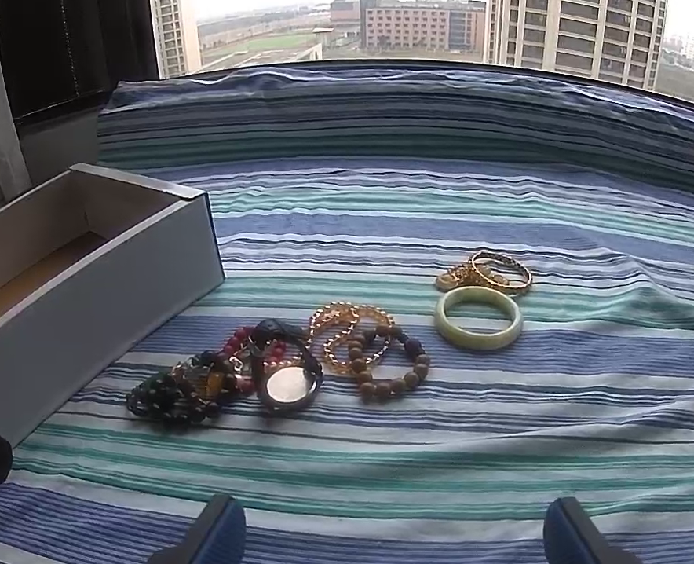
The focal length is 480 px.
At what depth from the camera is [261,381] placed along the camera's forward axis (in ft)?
1.209

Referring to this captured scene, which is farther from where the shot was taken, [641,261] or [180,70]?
[180,70]

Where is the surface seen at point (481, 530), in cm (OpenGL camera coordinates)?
(8.1, -14.9, -25.6)

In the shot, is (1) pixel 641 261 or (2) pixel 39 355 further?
(1) pixel 641 261

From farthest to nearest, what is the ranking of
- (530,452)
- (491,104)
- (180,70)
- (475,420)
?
(180,70)
(491,104)
(475,420)
(530,452)

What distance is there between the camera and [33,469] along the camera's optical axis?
308 mm

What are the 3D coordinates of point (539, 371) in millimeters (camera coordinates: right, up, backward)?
(155, -69, -362)

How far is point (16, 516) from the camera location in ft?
0.888

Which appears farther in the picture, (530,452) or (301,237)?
(301,237)

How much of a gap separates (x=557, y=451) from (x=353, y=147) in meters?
0.603

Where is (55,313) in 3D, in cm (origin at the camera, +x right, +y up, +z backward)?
(-23.8, -1.5, -34.2)

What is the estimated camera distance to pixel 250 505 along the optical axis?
0.283 metres

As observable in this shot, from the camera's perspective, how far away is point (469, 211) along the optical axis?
0.598 meters

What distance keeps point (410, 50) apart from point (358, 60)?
0.330 ft

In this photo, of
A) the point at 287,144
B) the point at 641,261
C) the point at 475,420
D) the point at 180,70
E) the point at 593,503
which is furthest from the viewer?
the point at 180,70

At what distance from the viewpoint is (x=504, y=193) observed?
642 millimetres

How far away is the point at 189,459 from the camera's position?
316 mm

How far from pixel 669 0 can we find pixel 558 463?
93.2 centimetres

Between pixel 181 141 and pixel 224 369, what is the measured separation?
1.928 ft

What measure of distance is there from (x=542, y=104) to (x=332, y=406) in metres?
0.613

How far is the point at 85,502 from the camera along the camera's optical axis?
285mm

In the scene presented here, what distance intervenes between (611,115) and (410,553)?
2.410 ft

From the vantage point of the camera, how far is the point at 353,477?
0.295 metres
